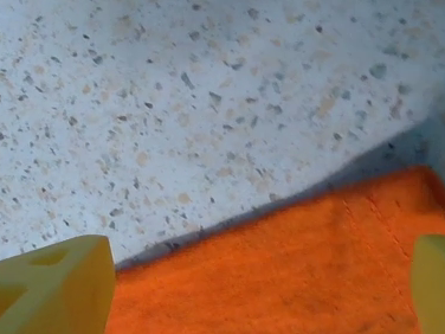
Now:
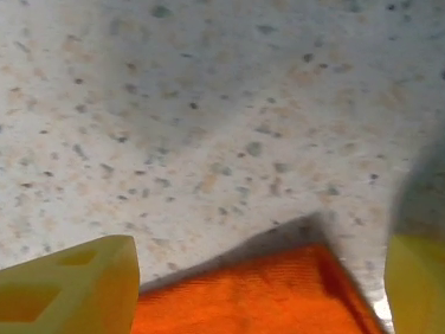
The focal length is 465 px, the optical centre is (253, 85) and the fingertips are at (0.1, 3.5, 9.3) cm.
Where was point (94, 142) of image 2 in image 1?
[205, 70]
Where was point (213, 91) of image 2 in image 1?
[342, 13]
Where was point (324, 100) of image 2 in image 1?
out of view
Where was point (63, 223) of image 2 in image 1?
[156, 156]
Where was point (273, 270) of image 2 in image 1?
[382, 190]
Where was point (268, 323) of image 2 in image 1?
[367, 246]
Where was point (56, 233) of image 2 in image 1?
[146, 169]
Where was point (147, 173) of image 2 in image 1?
[259, 100]
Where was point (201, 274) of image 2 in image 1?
[301, 201]
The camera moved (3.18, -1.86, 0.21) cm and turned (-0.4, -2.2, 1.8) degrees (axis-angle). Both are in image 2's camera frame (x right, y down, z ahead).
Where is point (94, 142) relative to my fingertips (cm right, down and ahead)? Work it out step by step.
Match in image 1: (205, 70)
Lens distortion: small
Without the rotation = (205, 70) rotated by (0.4, 2.2, -1.8) degrees = (222, 68)
Disparity in x = 222 − 94 = 128 px
Pixels from centre = 222 − 253 = -31 px
Depth = (focal length × move right − pixels from centre × move ahead) / disparity = (465 × 3.18 − (-31) × 0.21) / 128 = (1478.7 − (-6.51)) / 128 = 1485.21 / 128 = 11.6 cm
Right of the camera = (x − centre x) × depth / focal length = (94 − 253) × 11.6 / 465 = -4.0 cm
Down from the camera = (y − centre y) × depth / focal length = (142 − 85) × 11.6 / 465 = 1.4 cm
Offset = (right, down, depth) − fingertips = (-4.0, 1.4, 11.6) − (0.1, 3.5, 9.3) = (-4.1, -2.1, 2.3) cm
Would the fingertips close on that exact spot? no
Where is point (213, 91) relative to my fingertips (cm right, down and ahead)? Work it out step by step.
Match in image 1: (342, 13)
Lens distortion: small
Without the rotation = (342, 13) rotated by (0.4, 2.2, -1.8) degrees = (358, 6)
Disparity in x = 358 − 213 = 145 px
Pixels from centre = 358 − 253 = 105 px
Depth = (focal length × move right − pixels from centre × move ahead) / disparity = (465 × 3.18 − 105 × 0.21) / 145 = (1478.7 − 22.05) / 145 = 1456.65 / 145 = 10.0 cm
Right of the camera = (x − centre x) × depth / focal length = (213 − 253) × 10.0 / 465 = -0.9 cm
Down from the camera = (y − centre y) × depth / focal length = (91 − 85) × 10.0 / 465 = 0.1 cm
Offset = (right, down, depth) − fingertips = (-0.9, 0.1, 10.0) − (0.1, 3.5, 9.3) = (-1.0, -3.4, 0.7) cm
Would the fingertips close on that exact spot? no
